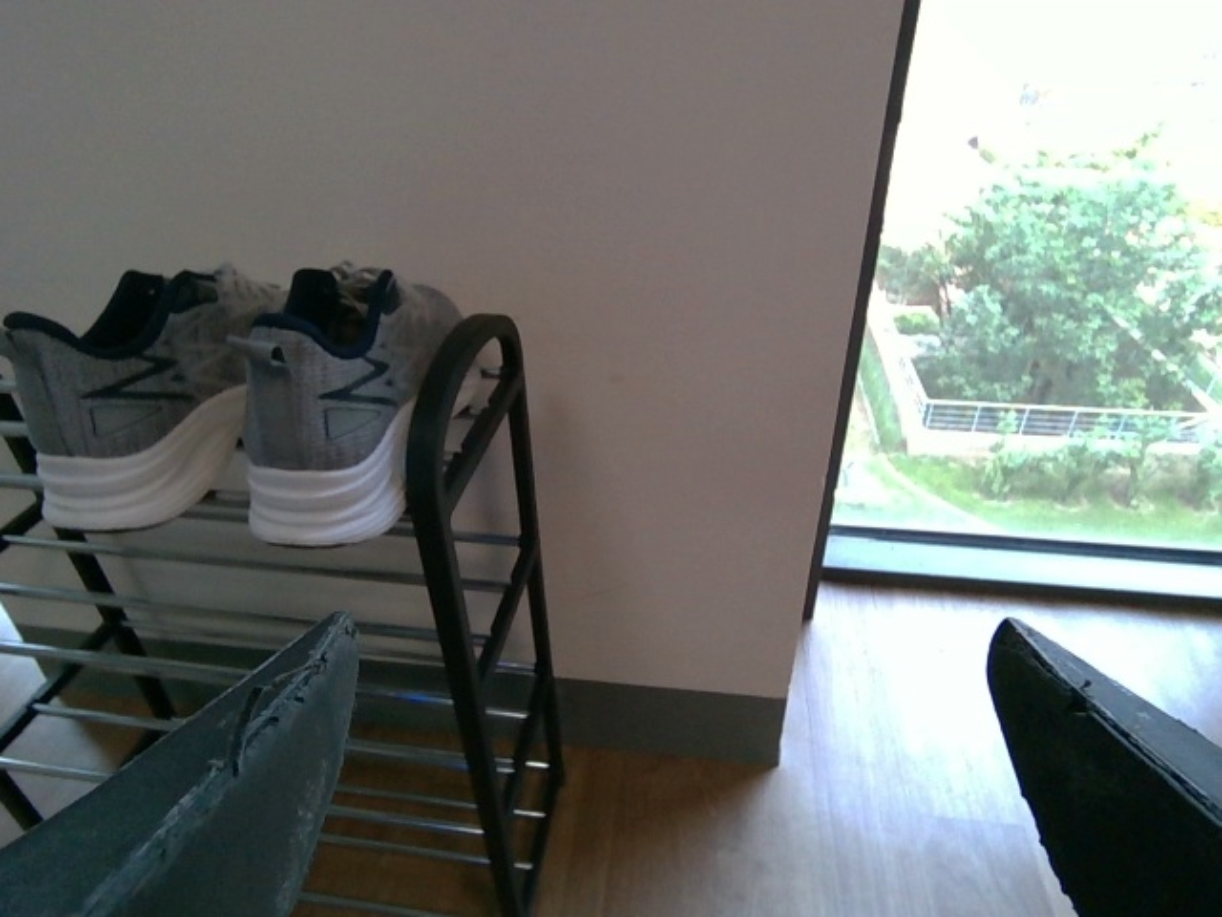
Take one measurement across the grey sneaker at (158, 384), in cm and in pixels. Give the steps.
Physical span ≈ 14.2 cm
Edge pixels: (129, 272), (190, 504)
Span in pixels = √((190 - 129)² + (504 - 272)²) = 240 px
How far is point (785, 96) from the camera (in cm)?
47.5
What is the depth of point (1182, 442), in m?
1.08
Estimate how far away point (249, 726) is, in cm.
7.5
